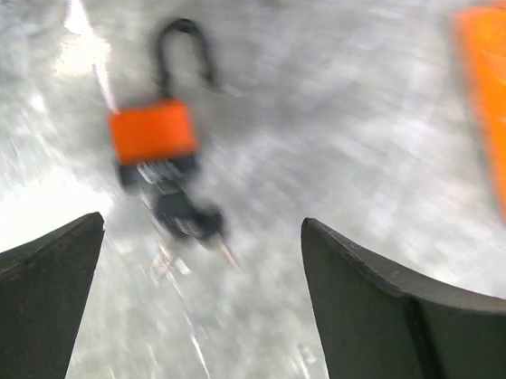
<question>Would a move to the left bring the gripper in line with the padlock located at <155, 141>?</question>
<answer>yes</answer>
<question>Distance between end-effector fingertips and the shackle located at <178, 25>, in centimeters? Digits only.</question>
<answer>10.8</answer>
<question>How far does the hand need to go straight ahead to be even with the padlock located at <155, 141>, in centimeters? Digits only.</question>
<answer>5.4</answer>
